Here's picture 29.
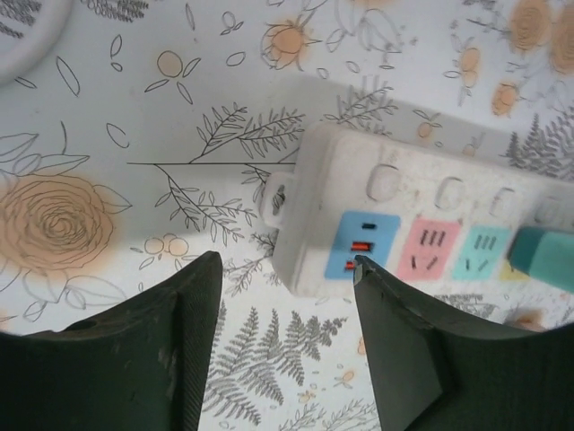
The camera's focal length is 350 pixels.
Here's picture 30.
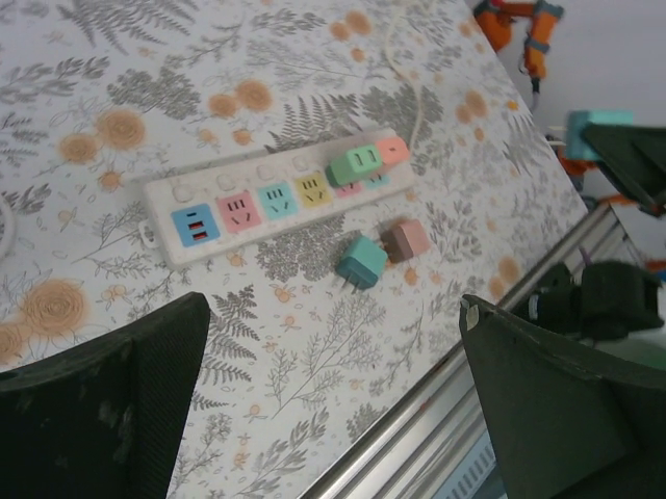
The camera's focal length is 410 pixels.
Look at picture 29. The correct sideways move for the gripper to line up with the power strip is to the right.
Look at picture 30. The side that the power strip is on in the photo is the left.
